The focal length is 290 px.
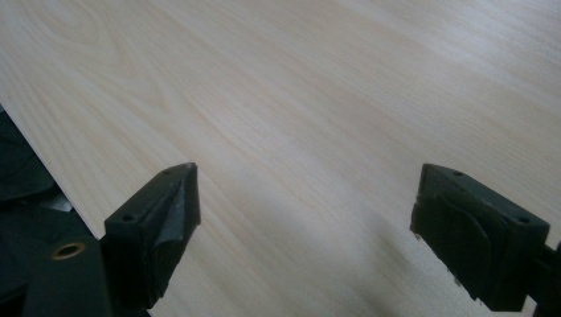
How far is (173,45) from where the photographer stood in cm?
17.9

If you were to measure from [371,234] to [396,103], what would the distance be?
0.071 meters

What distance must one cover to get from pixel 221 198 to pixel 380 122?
8.7cm

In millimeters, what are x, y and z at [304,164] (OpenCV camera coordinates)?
(12, 3, 138)

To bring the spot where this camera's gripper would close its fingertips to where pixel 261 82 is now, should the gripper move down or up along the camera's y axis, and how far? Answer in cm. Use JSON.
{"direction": "up", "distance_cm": 4.9}

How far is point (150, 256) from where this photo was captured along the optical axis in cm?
6.6

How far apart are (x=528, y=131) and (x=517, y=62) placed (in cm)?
4.5

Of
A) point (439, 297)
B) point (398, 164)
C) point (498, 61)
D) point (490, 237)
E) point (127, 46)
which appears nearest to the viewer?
point (490, 237)

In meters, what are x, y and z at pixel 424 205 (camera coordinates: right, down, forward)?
(0.045, 0.015, 0.089)

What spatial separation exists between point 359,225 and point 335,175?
0.025m

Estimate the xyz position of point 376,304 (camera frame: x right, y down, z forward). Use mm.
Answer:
(37, 57, 111)

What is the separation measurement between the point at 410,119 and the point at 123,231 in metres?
0.136

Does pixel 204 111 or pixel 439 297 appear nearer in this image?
pixel 439 297

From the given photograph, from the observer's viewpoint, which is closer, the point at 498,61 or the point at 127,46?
the point at 498,61

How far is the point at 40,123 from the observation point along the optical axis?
6.23 inches

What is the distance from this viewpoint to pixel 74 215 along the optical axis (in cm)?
13.5

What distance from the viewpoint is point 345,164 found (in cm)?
13.7

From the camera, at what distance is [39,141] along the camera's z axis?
0.153m

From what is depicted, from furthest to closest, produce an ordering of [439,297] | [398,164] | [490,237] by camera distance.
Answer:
[398,164], [439,297], [490,237]

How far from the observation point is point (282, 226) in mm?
126

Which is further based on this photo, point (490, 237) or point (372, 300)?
point (372, 300)

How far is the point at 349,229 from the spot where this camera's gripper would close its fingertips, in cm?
3.4

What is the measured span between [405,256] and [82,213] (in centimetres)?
14.5

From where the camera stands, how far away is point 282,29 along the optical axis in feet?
0.591

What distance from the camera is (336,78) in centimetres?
16.0

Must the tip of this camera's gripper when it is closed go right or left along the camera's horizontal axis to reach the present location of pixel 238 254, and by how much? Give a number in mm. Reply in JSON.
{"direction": "left", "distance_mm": 26}

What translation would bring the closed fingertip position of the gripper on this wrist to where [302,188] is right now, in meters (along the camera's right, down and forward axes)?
(0.002, 0.007, 0.021)
